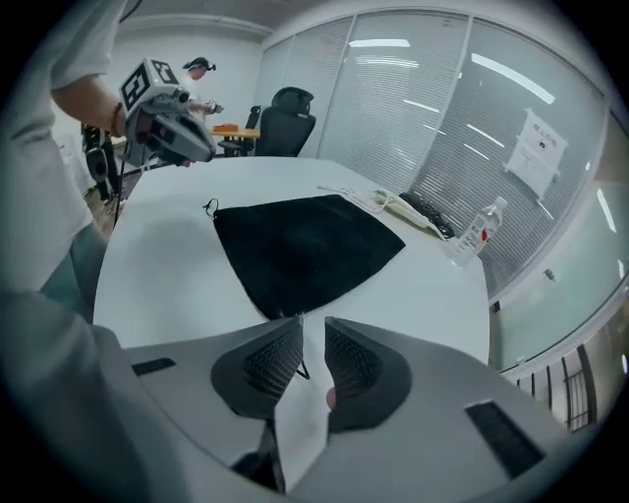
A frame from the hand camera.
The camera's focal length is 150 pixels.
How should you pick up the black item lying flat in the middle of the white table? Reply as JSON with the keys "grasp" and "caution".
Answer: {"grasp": "pinch an edge or corner between the jaws and lift slowly", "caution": "it looks soft and may fold or droop, so keep its cord from snagging"}
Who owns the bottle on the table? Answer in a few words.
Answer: Can't tell from the photo.
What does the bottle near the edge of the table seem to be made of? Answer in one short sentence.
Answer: It seems to be made of clear plastic.
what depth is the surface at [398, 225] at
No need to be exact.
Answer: Approximately 41 centimetres.
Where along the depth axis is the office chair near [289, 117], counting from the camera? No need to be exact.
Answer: I'd say 73 centimetres.
